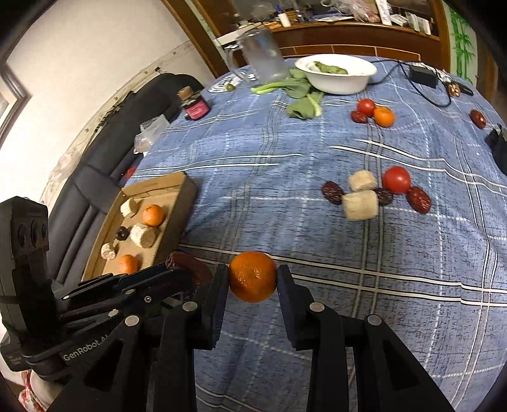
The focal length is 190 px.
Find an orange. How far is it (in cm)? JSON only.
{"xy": [252, 276], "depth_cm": 11.4}
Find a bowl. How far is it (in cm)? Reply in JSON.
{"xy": [335, 82], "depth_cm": 24.1}
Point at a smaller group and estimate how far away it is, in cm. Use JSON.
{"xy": [372, 112], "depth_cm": 21.3}
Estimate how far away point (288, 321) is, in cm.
7.8
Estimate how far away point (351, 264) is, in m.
0.156
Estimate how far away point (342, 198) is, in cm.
17.1
